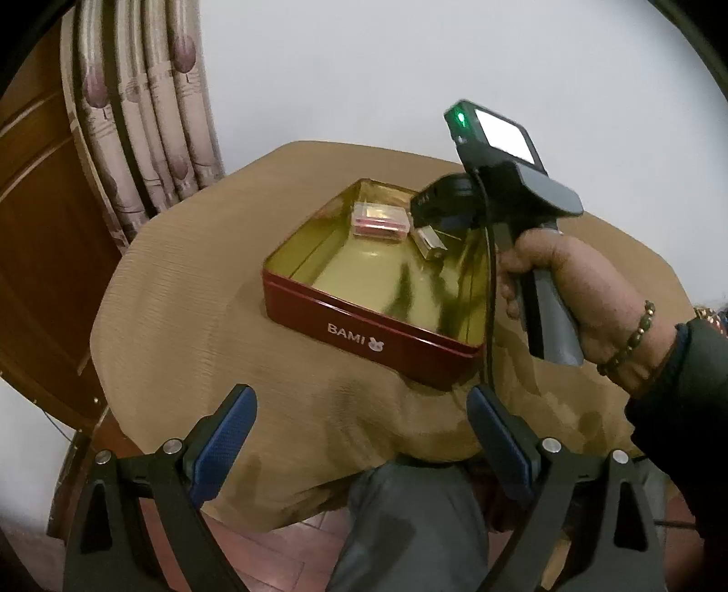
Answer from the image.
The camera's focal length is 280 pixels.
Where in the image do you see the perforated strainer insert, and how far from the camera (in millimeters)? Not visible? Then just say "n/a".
n/a
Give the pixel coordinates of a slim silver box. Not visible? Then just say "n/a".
[427, 243]
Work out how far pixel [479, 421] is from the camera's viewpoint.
92 mm
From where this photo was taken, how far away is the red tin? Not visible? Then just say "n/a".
209 mm
